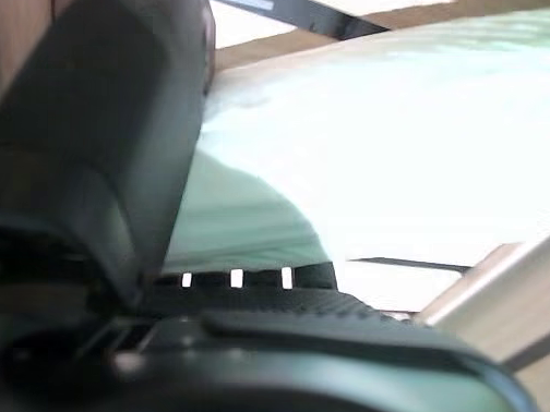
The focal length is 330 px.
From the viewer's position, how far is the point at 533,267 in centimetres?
28.6

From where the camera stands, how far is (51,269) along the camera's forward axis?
50 mm

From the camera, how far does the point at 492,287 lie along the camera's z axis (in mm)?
306

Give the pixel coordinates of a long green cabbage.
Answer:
(433,136)

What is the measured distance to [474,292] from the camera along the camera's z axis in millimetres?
313

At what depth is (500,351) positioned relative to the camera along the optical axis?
0.30 meters

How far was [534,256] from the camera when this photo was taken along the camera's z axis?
0.935ft

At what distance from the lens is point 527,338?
0.29 m
